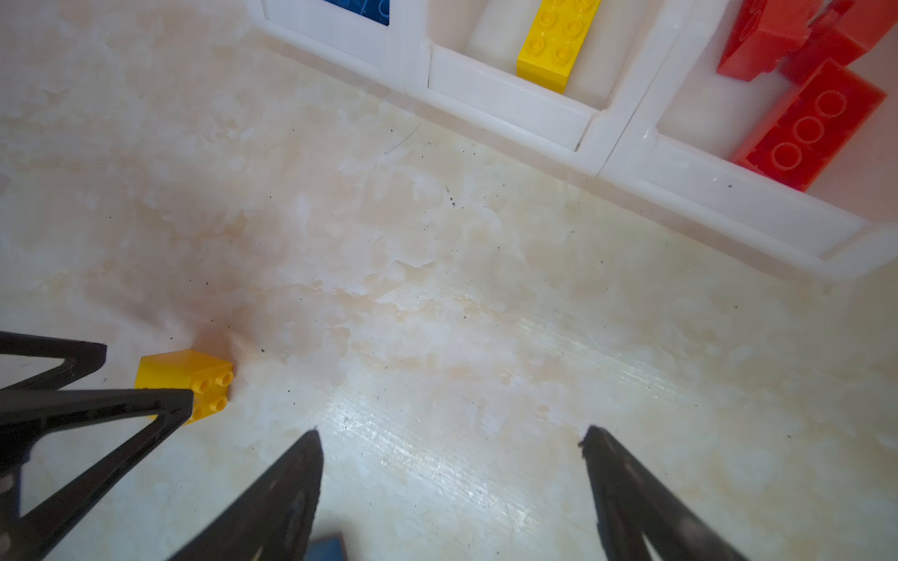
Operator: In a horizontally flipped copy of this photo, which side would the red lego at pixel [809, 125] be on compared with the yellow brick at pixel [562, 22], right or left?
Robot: left
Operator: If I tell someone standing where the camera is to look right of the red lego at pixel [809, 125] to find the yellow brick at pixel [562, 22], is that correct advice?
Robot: no
